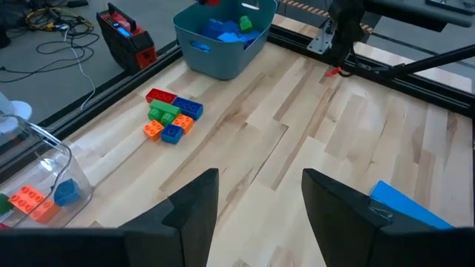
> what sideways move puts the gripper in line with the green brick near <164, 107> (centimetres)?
Left: 16.9 cm.
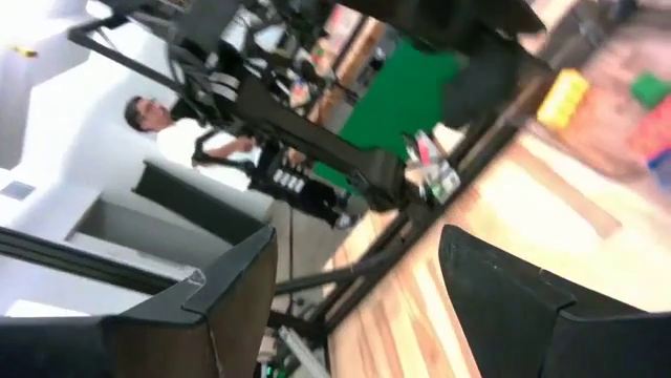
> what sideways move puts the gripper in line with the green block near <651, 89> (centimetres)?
Right: 30.3 cm.
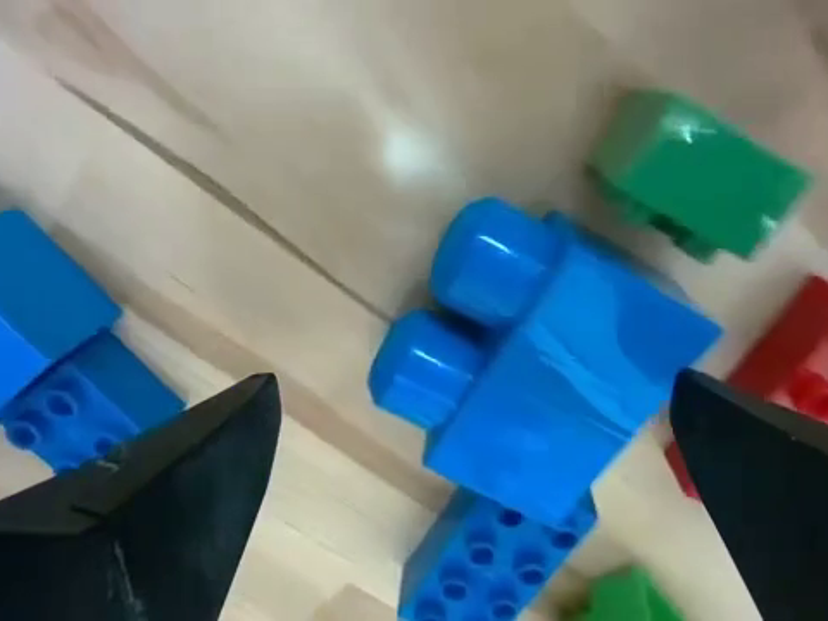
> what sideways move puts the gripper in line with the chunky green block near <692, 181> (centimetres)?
Right: 3.9 cm.
